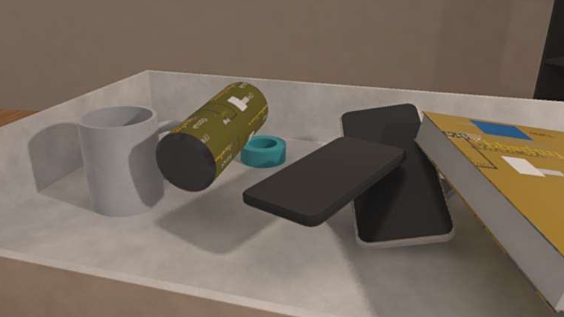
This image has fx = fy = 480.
Q: What's the z-distance of point (x=279, y=219) from the camera?
A: 0.419 meters.
Q: If you stretched a string from the phone at (x=405, y=190) straight to the can at (x=211, y=137), how long would it be?
A: 0.165 meters.
Q: For the log: distance between point (x=203, y=112) and the mug at (x=122, y=159)?
A: 0.077 meters.
Q: camera to point (x=310, y=158) distance pls
A: 0.402 meters.
Q: Give me the direct distance from point (x=353, y=315) to point (x=514, y=184).
A: 0.135 meters.
